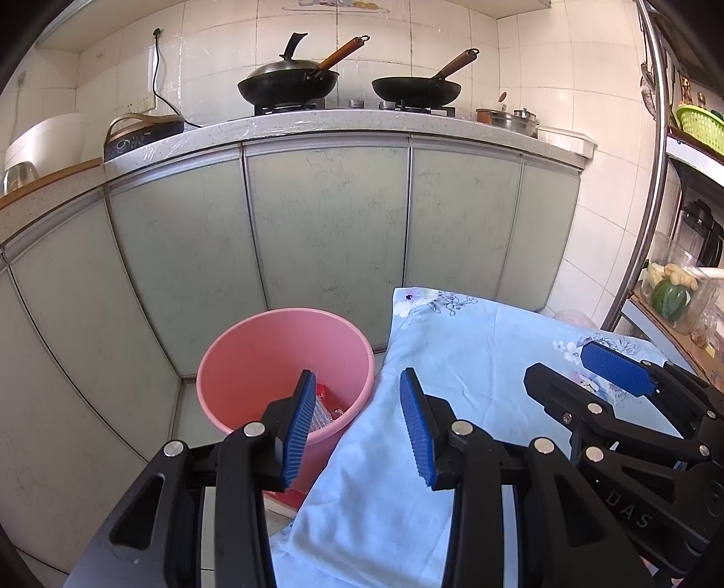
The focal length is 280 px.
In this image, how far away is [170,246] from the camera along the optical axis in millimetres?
568

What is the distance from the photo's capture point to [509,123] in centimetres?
69.9

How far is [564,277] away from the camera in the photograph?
981 mm

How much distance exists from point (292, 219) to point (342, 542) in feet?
2.07

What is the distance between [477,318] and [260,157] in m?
0.54

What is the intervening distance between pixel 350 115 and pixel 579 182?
0.94 metres

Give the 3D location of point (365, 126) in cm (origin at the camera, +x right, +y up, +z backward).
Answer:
(1.2, 40.5, -53.2)

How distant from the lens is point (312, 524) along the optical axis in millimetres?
176

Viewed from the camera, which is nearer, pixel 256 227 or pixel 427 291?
pixel 427 291

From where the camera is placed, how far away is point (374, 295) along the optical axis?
2.703ft

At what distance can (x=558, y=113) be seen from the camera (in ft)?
2.39

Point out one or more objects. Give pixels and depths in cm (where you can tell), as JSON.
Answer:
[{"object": "red wrapper", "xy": [322, 390], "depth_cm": 46.6}, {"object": "green basket", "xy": [699, 129]}, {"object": "blue floral cloth", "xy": [457, 371], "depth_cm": 32.5}, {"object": "pink bucket", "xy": [254, 358], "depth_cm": 40.4}]

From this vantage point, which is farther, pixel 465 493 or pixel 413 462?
pixel 413 462

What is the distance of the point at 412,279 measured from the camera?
2.712 feet

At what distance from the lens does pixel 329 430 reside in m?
0.25

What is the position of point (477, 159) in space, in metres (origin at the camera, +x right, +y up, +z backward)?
(0.324, 0.409, -0.649)

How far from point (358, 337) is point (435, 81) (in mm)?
803

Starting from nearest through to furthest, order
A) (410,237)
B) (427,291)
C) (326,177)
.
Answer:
(427,291)
(326,177)
(410,237)
